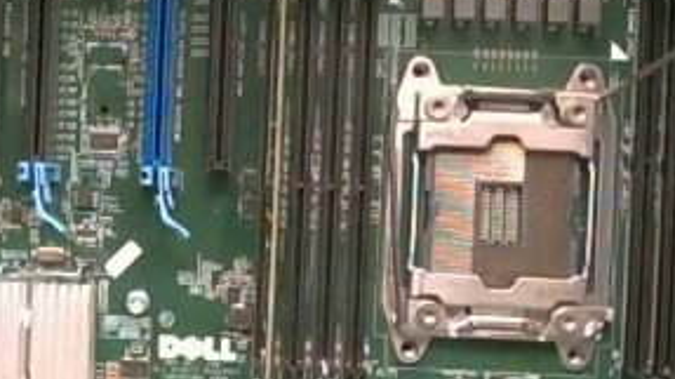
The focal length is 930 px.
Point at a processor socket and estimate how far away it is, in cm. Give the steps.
Pixel: (499, 173)
Opposite edges: (495, 336), (505, 87)
Size in the image = sqrt((505 - 495)^2 + (336 - 87)^2) = 249 px
True size: about 8.3 cm
Depth = focal length * true size / size in the image = 930 * 8.3 / 249 = 31.0 cm
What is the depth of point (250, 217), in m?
0.317
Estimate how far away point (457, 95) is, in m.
0.309
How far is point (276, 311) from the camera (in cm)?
31.3
